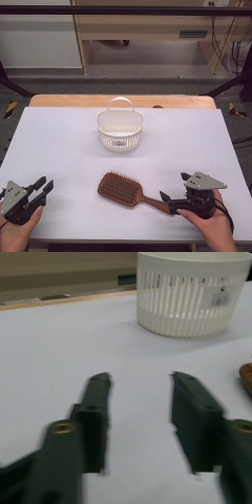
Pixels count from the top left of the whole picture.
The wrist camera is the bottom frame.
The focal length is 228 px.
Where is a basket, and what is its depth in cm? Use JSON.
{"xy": [191, 296], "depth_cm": 28.0}
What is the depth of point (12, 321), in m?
0.36
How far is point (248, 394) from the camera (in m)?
0.23
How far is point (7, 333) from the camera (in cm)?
32.3
